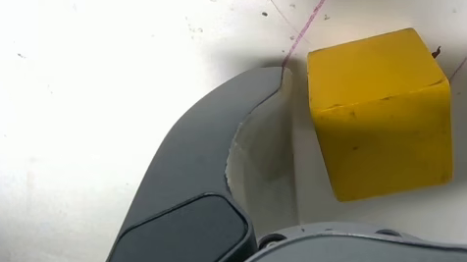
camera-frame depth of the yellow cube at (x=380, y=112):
113 millimetres
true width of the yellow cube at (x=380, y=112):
40 millimetres
